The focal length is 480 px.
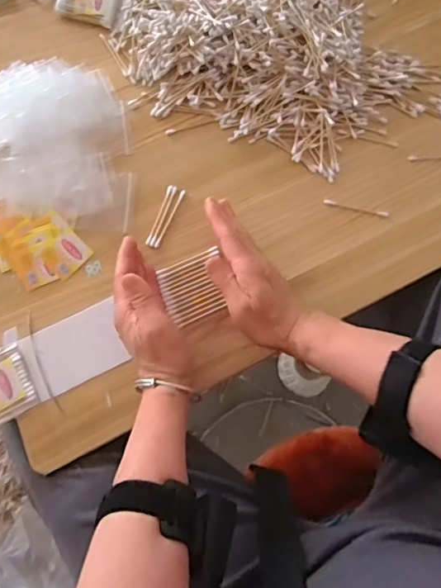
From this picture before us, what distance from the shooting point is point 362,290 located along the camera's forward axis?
20.74 inches

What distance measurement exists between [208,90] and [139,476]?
1.256 feet

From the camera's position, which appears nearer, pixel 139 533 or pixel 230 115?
pixel 139 533

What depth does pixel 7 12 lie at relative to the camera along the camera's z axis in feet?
1.735

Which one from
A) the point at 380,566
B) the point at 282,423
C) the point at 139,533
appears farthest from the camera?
the point at 282,423

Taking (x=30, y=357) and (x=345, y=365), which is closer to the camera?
(x=345, y=365)

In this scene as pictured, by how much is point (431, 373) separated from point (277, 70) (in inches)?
13.70

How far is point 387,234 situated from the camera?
515 mm

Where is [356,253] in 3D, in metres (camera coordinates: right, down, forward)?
(0.147, -0.051, 0.522)

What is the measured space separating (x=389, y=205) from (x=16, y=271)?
0.398m

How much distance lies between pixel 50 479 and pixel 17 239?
0.742ft

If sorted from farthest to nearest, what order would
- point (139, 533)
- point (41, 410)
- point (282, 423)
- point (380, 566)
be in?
point (282, 423)
point (41, 410)
point (380, 566)
point (139, 533)

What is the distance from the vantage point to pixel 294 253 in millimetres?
524

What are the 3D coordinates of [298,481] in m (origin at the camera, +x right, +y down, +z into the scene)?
(0.081, 0.182, 0.559)

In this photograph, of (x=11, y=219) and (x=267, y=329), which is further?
(x=11, y=219)

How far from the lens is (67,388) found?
491mm

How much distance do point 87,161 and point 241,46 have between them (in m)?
0.215

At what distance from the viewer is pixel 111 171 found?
503mm

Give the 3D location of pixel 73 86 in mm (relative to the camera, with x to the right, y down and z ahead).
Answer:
(-163, -234, 491)

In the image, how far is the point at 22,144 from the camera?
0.474m

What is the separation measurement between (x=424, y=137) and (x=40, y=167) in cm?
42.8

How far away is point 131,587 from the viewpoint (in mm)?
337

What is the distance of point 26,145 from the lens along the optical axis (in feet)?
1.558
